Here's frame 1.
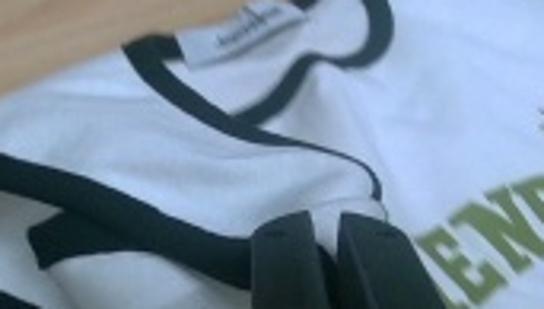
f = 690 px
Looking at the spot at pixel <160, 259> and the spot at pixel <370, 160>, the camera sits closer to the spot at pixel <160, 259>.
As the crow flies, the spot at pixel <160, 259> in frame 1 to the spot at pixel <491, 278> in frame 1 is 8.7cm.
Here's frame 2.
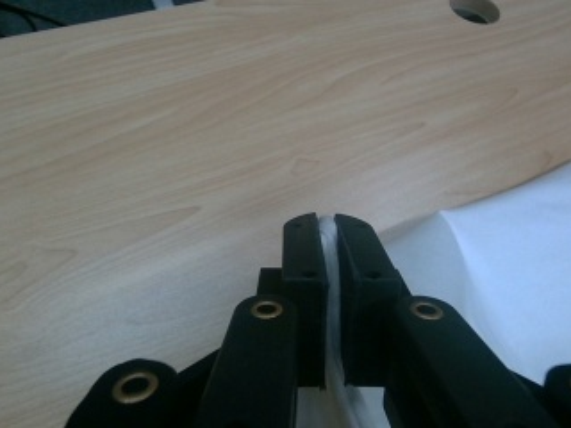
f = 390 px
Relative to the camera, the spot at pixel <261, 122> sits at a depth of 27.4cm.
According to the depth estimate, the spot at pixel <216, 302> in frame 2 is 20.8cm from the camera.
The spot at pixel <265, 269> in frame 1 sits 9.1cm from the camera.
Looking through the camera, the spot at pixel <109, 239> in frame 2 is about 21.9cm away.
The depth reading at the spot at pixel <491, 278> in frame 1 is 17.7cm.
